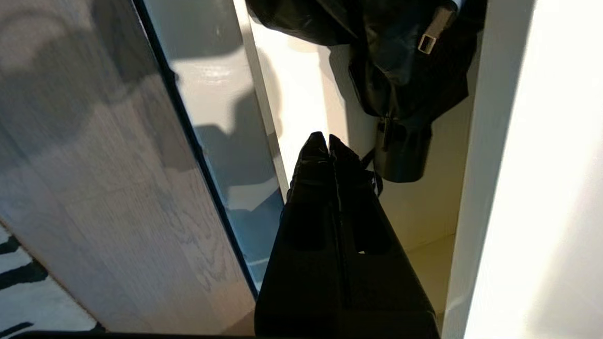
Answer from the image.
<question>Need the farther of point (75, 209) and point (215, 271) from the camera. Tell me briefly.</question>
<answer>Point (215, 271) is the more distant one.</answer>
<question>What's the distance from my viewpoint to point (146, 62)? Roughly is fine. Tell me briefly.</question>
<answer>Around 460 millimetres.</answer>
<question>Please compute the straight-line distance between point (215, 271) and point (146, 62). Roughly is fine. Tell me briefly.</question>
<answer>It comes to 428 millimetres.</answer>
<question>Taking depth into account, what's the distance between point (75, 209) and point (137, 139)? Roughly is fine. Tell me briefly.</question>
<answer>~153 millimetres</answer>
<question>what depth is point (37, 254) at
Roughly is fine. Tell me briefly.</question>
<answer>That's 527 millimetres.</answer>
<question>Point (29, 173) — depth? Roughly is fine. Tell me briefly.</question>
<answer>About 467 millimetres from the camera.</answer>
<question>At what distance from the camera does point (137, 139) appear? Roughly is fine. Tell me briefly.</question>
<answer>Estimated at 503 millimetres.</answer>
<question>What's the camera depth reading for point (92, 119)? Roughly is fine. Tell me briefly.</question>
<answer>Point (92, 119) sits about 469 millimetres away.</answer>
